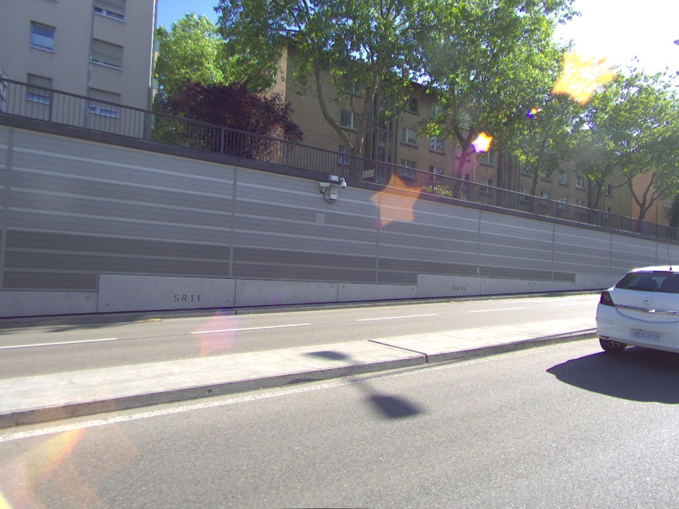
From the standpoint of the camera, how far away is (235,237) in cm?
1383

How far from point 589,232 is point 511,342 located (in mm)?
22247

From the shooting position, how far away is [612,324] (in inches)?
231

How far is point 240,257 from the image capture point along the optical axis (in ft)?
45.6

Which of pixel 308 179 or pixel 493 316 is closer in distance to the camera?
pixel 493 316

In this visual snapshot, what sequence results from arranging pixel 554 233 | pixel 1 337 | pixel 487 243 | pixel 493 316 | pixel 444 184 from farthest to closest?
pixel 444 184, pixel 554 233, pixel 487 243, pixel 493 316, pixel 1 337

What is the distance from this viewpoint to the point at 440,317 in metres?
11.1

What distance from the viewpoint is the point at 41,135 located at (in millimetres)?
10992

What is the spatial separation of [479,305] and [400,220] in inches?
191

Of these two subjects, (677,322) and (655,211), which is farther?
(655,211)

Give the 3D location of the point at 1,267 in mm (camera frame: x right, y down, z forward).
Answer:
(-8679, 325, 10484)

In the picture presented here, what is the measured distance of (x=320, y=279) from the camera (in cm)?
1551

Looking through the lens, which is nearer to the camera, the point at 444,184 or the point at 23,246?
the point at 23,246

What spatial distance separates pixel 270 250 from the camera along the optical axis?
1448cm

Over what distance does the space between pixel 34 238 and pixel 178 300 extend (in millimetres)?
4066

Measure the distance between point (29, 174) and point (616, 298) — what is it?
13277 mm

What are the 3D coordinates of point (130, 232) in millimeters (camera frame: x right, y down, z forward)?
(-6160, -626, 12154)

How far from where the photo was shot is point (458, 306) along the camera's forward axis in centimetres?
1445

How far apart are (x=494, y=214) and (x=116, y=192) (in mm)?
16710

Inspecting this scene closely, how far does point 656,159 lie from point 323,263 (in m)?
33.8

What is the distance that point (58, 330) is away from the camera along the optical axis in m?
9.02

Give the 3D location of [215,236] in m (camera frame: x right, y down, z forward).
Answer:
(-4.04, -0.55, 13.46)

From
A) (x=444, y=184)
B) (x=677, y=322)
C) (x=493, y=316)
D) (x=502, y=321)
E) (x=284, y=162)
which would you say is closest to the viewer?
(x=677, y=322)
